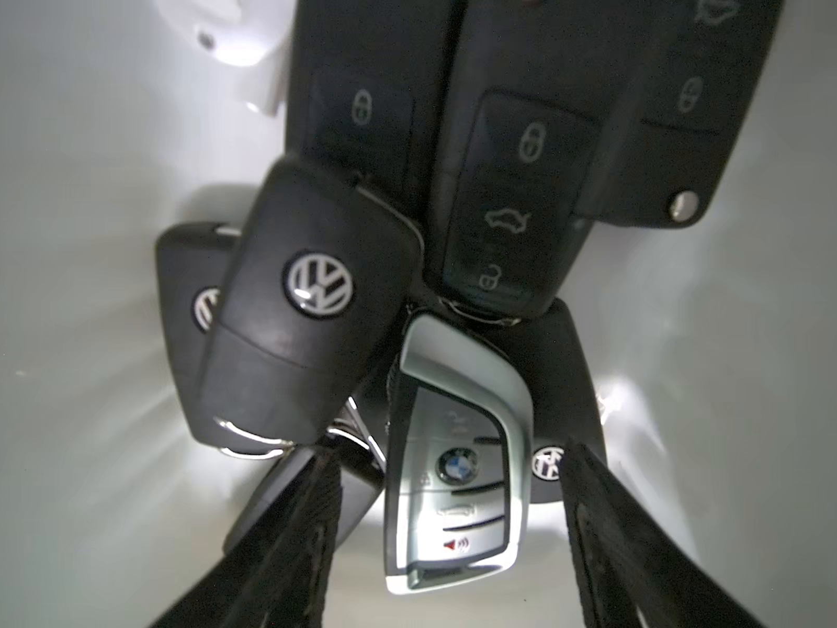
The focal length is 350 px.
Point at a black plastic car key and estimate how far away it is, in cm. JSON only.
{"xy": [664, 64], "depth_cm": 7.9}
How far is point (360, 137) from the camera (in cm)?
8.1
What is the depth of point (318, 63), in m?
0.076
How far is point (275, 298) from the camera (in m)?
0.076
